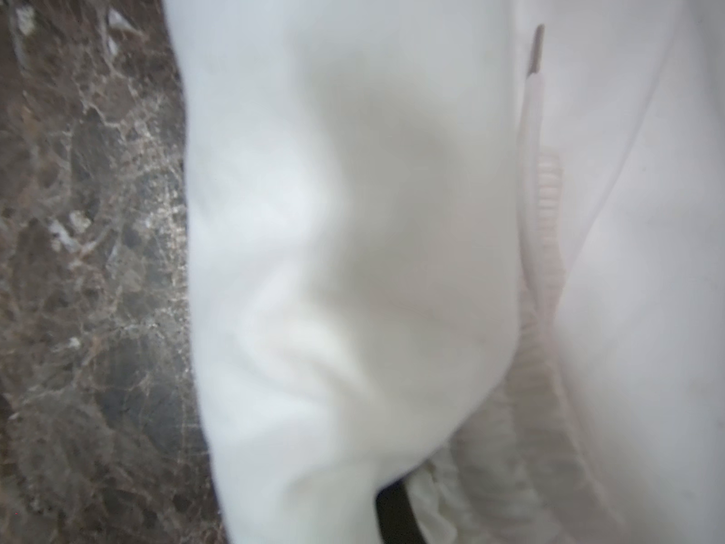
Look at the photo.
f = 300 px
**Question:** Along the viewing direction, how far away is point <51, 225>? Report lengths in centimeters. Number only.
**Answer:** 10.0

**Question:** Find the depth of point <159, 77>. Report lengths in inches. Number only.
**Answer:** 4.1

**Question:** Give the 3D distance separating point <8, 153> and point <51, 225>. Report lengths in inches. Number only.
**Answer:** 1.0

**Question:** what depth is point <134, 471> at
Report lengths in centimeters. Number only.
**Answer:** 10.3

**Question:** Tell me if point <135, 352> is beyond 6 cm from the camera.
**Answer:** Yes

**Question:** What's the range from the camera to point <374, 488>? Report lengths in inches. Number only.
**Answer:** 2.8

